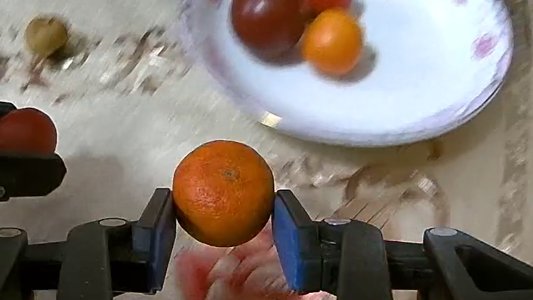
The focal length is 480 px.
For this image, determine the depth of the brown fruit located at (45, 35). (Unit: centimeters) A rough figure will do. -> 26 cm
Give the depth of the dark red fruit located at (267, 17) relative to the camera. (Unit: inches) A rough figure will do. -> 9 in
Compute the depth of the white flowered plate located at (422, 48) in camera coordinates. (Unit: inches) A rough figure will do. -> 10 in
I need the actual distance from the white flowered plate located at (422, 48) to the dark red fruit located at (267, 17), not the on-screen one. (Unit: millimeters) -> 93 mm
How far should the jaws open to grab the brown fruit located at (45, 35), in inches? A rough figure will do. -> 1 in
